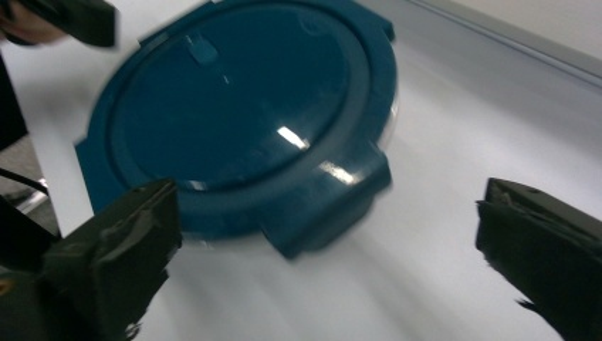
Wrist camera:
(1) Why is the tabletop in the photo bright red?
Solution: It is not red; it is white.
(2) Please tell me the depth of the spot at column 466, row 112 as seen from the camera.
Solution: 0.19 meters
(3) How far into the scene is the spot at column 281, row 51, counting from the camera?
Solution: 0.15 meters
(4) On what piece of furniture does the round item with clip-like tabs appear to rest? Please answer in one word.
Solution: Table
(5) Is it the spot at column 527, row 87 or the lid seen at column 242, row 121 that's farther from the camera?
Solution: the spot at column 527, row 87
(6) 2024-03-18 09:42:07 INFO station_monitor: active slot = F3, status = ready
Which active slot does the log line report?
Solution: The log line reports the active slot as F3.
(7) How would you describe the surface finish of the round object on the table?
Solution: Its surface is smooth and glossy, with bright reflections of light.
